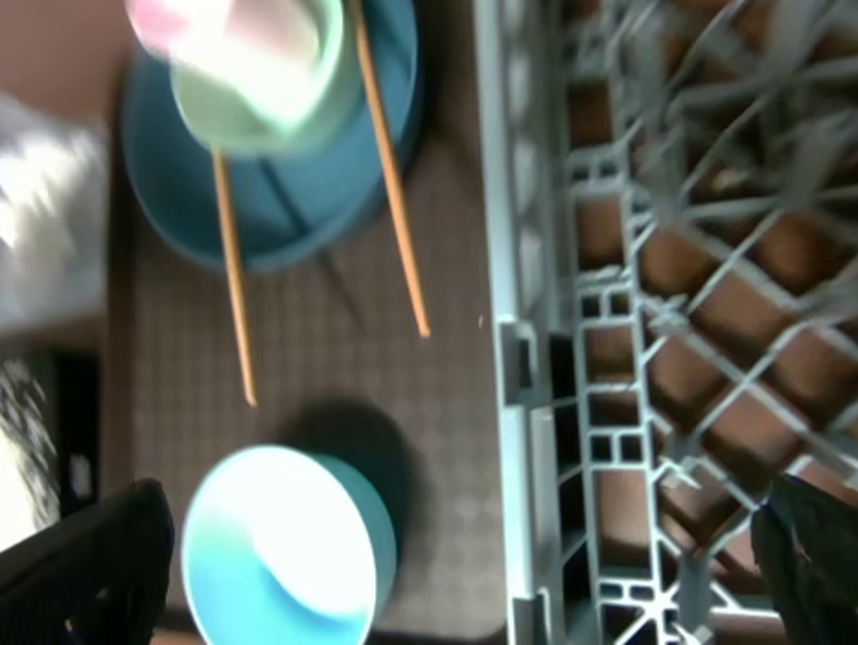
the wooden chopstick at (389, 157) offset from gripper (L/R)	Left 1.3in
